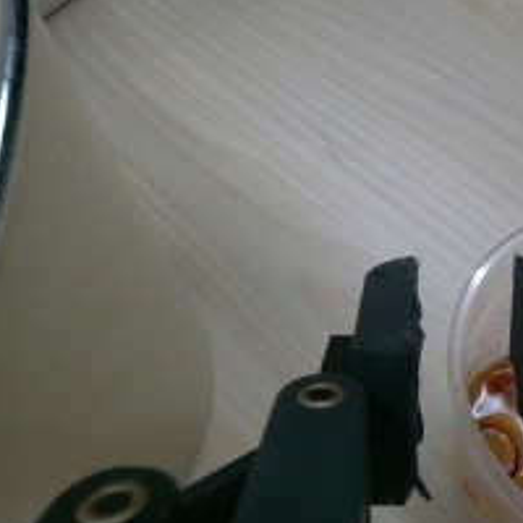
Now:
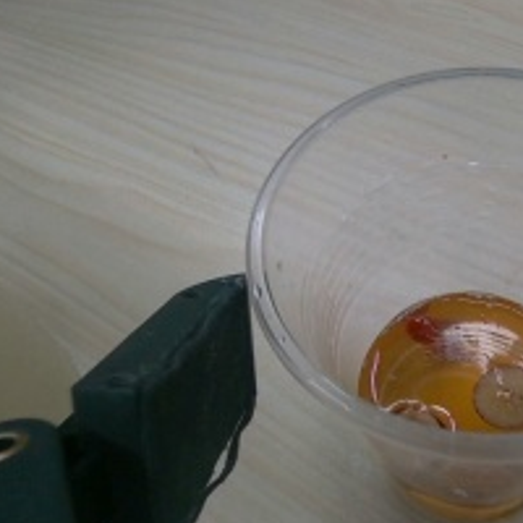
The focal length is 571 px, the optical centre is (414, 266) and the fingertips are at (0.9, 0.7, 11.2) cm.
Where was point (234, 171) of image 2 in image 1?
[356, 166]
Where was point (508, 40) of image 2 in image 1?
out of view
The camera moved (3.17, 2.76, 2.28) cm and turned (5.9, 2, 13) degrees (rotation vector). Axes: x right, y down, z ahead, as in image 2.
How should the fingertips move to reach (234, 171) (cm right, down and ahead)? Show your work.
Match in image 1: (356, 166)
Lens distortion: small
Without the rotation = (356, 166) rotated by (-5.9, -2, -13) degrees = (322, 243)
Disparity in x = 322 − 234 = 88 px
Pixels from centre = 322 − 414 = -92 px
Depth = (focal length × move right − pixels from centre × move ahead) ÷ disparity = (571 × 3.17 − (-92) × 2.28) ÷ 88 = (1810.07 − (-209.76)) ÷ 88 = 2019.83 ÷ 88 = 23.0 cm
Right of the camera = (x − centre x) × depth ÷ focal length = (234 − 414) × 23.0 ÷ 571 = -7.3 cm
Down from the camera = (y − centre y) × depth ÷ focal length = (171 − 266) × 23.0 ÷ 571 = -3.8 cm
From the fingertips = (right, down, depth) − fingertips = (-7.3, -3.8, 23.0) − (0.9, 0.7, 11.2) = (-8.2, -4.5, 11.8) cm
Between the fingers? no
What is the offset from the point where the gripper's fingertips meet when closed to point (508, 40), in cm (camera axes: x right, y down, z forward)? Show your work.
Match in image 1: out of view, so can't triangulate
Depth by eye ≈ 26.8 cm
Right of the camera = (x − centre x) × depth ÷ focal length = (508 − 414) × 26.8 ÷ 571 = 4.4 cm
Down from the camera = (y − centre y) × depth ÷ focal length = (40 − 266) × 26.8 ÷ 571 = -10.6 cm
From the fingertips = (right, down, depth) − fingertips = (4.4, -10.6, 26.8) − (0.9, 0.7, 11.2) = (3.5, -11.3, 15.6) cm
Between the fingers? no
